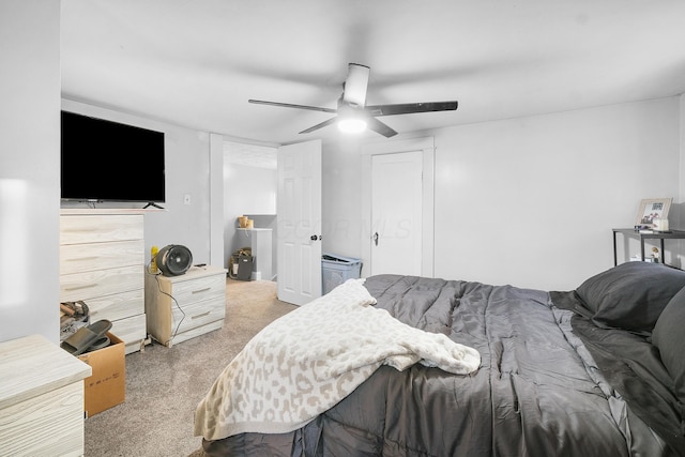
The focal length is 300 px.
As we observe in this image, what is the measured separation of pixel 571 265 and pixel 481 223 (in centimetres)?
93

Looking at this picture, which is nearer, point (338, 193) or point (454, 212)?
point (454, 212)

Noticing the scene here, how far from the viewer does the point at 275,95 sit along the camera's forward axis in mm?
2645

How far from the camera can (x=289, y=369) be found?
130cm

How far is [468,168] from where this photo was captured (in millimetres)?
3492

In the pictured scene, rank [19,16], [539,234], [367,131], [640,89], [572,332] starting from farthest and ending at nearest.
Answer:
[367,131], [539,234], [640,89], [572,332], [19,16]

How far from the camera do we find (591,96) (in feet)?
8.68

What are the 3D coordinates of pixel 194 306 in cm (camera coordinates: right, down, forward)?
(-147, 77, 299)

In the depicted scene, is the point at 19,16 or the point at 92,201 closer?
the point at 19,16

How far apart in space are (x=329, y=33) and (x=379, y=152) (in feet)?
7.73

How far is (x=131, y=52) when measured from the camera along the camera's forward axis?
195cm

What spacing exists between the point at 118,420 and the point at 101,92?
2564mm

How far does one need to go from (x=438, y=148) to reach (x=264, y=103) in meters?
2.28

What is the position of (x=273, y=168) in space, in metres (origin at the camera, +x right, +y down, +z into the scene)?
(-1.56, -1.35, 6.83)

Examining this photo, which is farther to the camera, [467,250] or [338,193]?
[338,193]

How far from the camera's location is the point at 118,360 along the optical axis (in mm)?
2023

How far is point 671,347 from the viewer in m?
1.07

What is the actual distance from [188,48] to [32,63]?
0.93m

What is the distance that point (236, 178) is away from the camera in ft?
20.7

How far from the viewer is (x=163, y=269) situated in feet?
9.45

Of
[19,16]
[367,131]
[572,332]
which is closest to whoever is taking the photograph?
[19,16]

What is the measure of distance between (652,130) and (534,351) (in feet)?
9.09

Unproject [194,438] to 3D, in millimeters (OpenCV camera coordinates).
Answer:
(-844, 1195, 1723)
